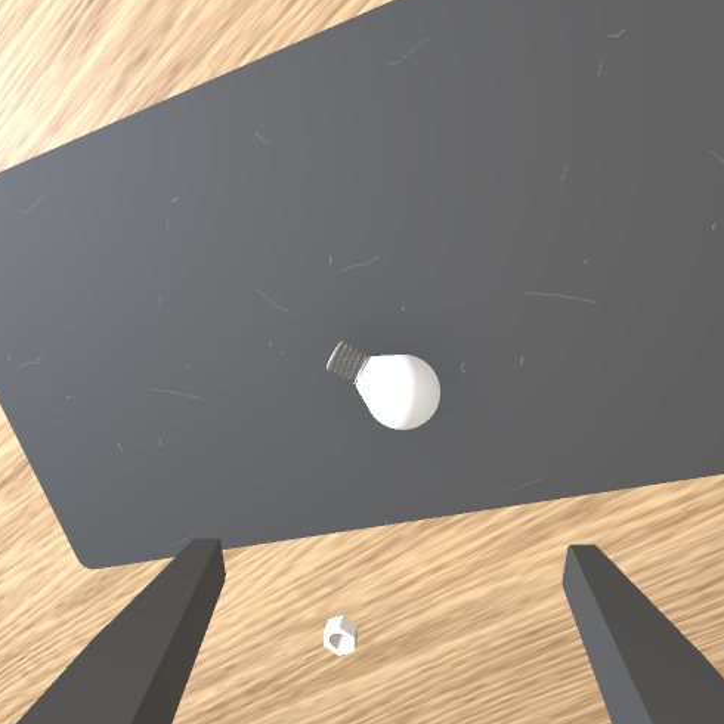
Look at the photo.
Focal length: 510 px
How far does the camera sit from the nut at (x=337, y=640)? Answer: About 0.329 m
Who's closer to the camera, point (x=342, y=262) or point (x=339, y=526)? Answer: Point (x=342, y=262)
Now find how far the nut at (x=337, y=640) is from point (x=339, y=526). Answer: About 0.082 m
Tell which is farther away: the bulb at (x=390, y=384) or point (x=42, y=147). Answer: Point (x=42, y=147)
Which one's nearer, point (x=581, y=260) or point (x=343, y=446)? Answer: Point (x=581, y=260)
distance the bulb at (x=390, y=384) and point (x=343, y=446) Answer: About 0.071 m
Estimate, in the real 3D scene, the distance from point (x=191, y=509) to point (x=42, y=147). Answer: About 0.225 m
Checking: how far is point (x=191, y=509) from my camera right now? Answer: About 0.328 m
